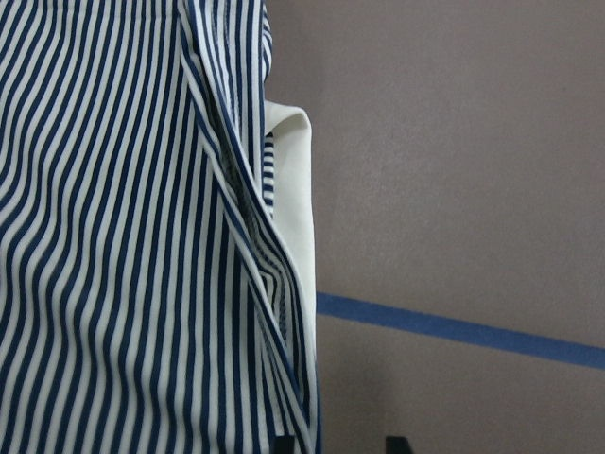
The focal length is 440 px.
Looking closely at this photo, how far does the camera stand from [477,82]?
268 mm

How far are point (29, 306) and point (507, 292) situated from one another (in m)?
0.213

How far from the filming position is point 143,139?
0.207 metres

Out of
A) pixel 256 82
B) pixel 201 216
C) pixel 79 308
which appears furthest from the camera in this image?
pixel 256 82

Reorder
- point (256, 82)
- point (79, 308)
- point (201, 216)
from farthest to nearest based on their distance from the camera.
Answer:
point (256, 82) > point (201, 216) > point (79, 308)

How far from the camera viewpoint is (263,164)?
207 millimetres

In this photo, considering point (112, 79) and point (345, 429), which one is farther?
point (112, 79)

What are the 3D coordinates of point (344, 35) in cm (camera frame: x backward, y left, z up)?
(-26.9, -2.5, 11.7)

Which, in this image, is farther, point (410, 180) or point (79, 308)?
point (410, 180)

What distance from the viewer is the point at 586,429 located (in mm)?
194

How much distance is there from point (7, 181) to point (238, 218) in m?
0.105

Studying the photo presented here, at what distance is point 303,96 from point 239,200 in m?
0.086

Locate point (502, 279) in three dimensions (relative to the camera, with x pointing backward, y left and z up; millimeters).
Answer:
(-217, -99, -27)

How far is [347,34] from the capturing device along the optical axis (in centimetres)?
26.9

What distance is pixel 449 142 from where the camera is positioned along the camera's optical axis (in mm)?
247

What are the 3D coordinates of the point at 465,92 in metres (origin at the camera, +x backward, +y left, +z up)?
(-0.263, -0.098, 0.080)

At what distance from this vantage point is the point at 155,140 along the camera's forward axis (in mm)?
207

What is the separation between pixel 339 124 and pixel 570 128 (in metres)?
0.143

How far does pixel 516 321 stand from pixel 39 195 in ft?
0.747

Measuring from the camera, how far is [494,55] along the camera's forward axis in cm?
27.9

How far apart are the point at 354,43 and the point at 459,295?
16.2 centimetres

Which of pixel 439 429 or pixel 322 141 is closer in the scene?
pixel 439 429

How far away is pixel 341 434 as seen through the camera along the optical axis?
7.09 inches
